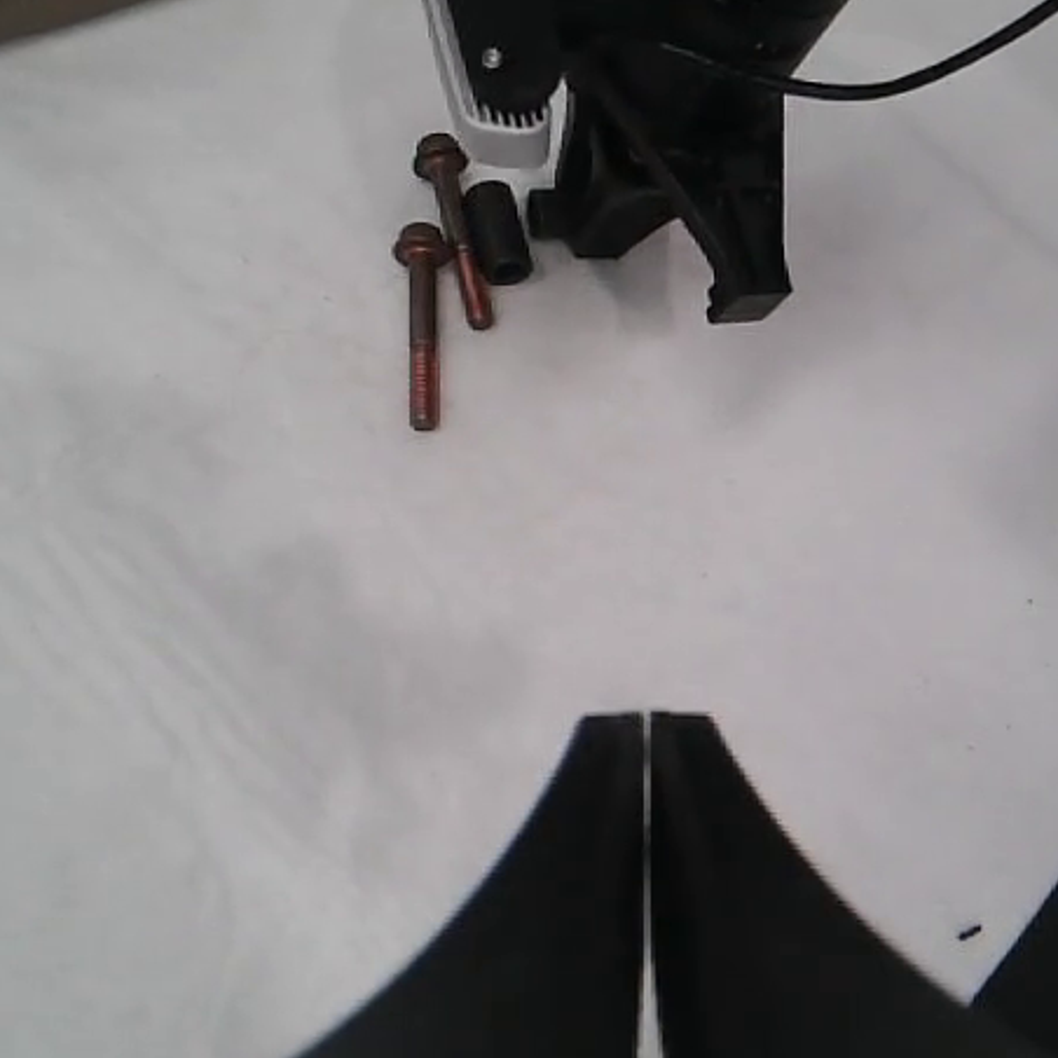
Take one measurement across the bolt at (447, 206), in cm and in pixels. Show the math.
Actual span ≈ 7.0 cm
Edges: (435, 134), (468, 323)
Span in the image = √((468 - 435)² + (323 - 134)²) = 192 px
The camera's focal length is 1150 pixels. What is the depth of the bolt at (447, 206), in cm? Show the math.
Depth = focal length · actual span / span in the image = 1150 · 7.0 / 192 = 41.9 cm
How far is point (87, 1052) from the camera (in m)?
0.286
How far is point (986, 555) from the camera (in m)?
0.405
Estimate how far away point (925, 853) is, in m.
0.356
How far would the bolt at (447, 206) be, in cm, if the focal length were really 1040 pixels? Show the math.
Depth = focal length · actual span / span in the image = 1040 · 7.0 / 192 = 37.9 cm
